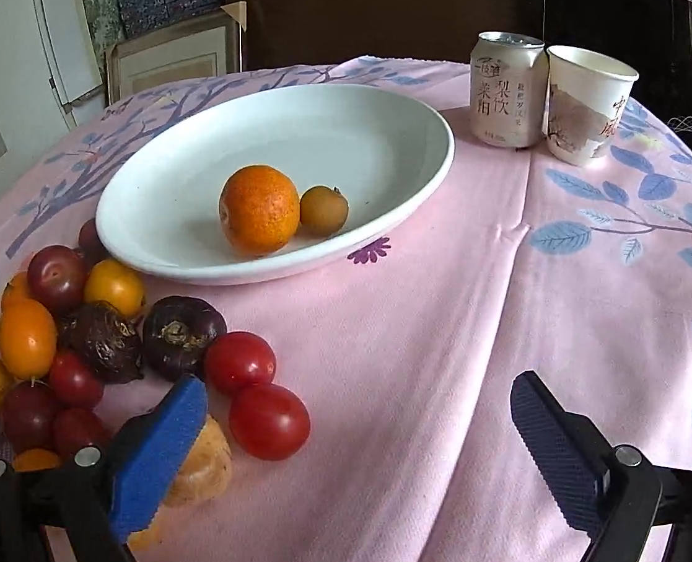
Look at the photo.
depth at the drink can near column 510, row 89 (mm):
241
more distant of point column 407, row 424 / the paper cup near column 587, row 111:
paper cup near column 587, row 111
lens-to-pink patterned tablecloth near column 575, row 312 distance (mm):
161
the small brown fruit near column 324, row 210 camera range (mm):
200
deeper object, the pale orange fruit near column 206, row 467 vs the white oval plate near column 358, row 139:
white oval plate
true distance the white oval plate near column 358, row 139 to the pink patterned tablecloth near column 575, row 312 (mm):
215
